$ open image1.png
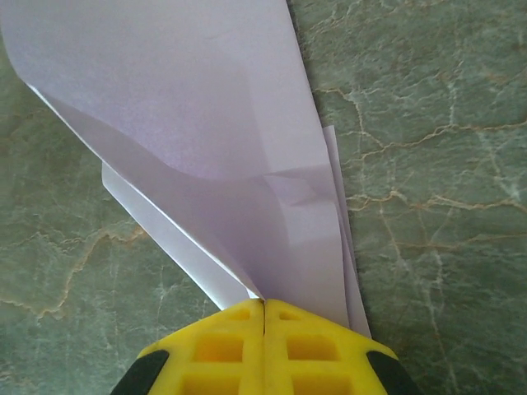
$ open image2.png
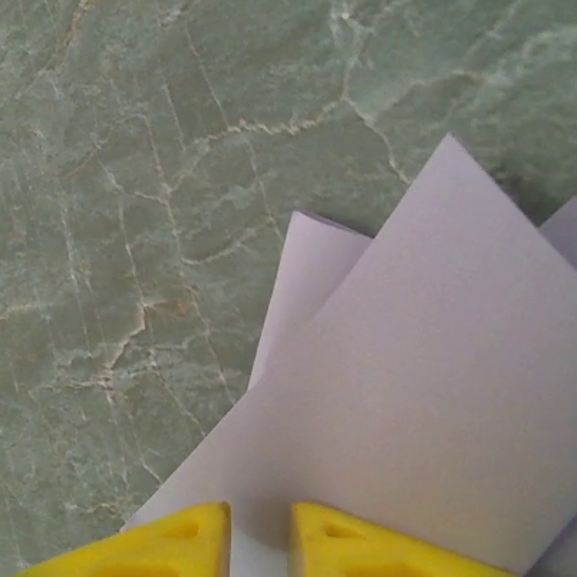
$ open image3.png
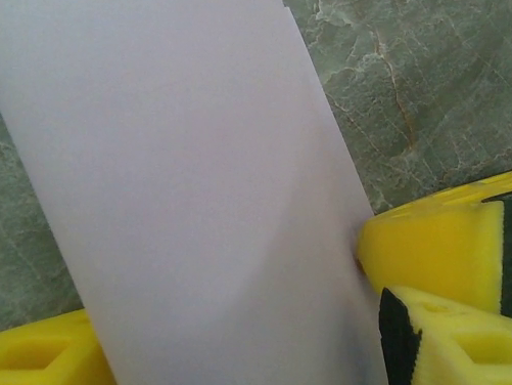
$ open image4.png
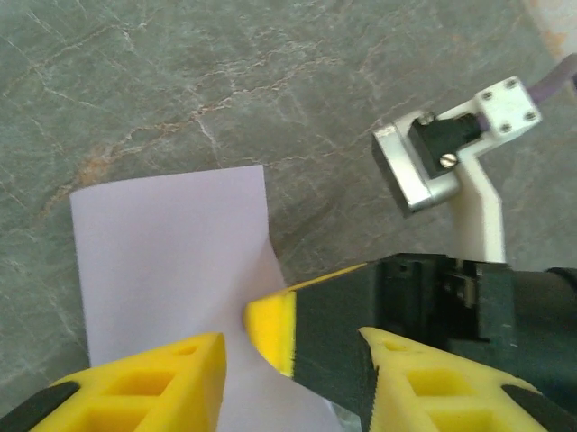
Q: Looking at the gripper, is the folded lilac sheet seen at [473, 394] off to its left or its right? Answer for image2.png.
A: right
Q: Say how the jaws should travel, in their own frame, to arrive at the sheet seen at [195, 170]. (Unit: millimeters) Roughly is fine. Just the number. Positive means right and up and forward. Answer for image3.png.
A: [-12, 40, -8]
